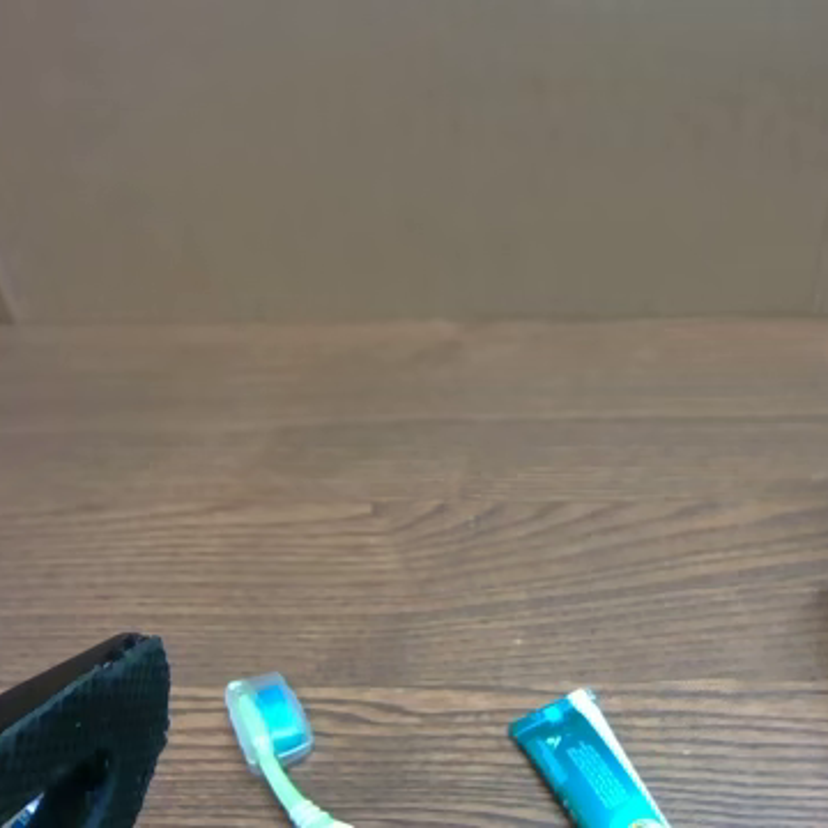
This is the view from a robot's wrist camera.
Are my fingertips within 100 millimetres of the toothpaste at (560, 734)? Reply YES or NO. NO
